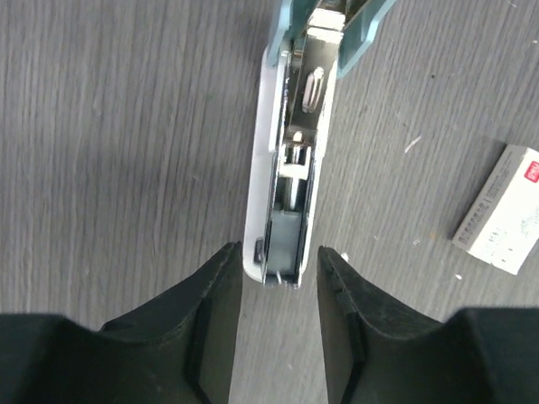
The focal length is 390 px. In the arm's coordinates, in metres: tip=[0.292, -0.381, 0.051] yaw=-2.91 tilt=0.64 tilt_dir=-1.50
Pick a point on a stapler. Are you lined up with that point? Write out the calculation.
Stapler: at (328, 16)
Going straight down, the gripper lands at: (276, 246)
Gap right in the image: about 0.013 m
Gap up in the image: about 0.079 m
Image right, in the arm's axes = (cos(yaw), sin(yaw)) = (cos(-2.91), sin(-2.91)) = (-0.973, -0.230)
Image up, in the arm's axes = (-sin(yaw), cos(yaw)) = (0.230, -0.973)
Move = gap right * image right + gap up * image up = 0.013 * (-0.973, -0.230) + 0.079 * (0.230, -0.973) = (0.006, -0.080) m
Goal = tip + move = (0.292, -0.381) + (0.006, -0.080) = (0.298, -0.461) m
Length of the move = sqrt(0.006^2 + (-0.080)^2) = 0.080 m
Lined up (within 0.02 m)? 0.080 >= 0.02, so no
